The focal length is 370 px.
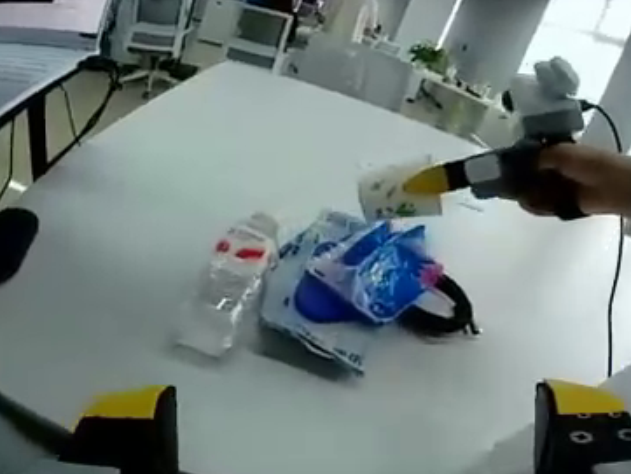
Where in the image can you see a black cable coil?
[446, 313]

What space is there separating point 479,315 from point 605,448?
1.324 feet

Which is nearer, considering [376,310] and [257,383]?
[257,383]

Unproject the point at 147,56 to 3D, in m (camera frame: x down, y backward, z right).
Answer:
(-1.541, -2.713, -1.512)

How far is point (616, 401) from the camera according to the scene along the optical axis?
7.4 centimetres

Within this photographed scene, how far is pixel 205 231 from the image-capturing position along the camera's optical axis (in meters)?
0.41

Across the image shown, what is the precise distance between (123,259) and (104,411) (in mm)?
285

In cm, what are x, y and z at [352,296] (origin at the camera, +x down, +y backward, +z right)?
(5.7, -34.9, 3.5)

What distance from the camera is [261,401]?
26.7 centimetres

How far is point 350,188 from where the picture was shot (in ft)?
2.02

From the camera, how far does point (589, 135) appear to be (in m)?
2.56

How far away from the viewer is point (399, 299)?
377 mm

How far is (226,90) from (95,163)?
0.50m

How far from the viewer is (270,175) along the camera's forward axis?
0.57m

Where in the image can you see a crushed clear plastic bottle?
(222, 287)

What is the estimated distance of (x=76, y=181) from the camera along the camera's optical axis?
15.94 inches

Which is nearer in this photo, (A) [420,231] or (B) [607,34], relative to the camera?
(A) [420,231]

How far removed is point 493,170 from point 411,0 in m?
6.09

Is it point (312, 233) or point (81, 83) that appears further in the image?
point (81, 83)

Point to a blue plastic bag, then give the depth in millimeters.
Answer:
[353,280], 354 millimeters
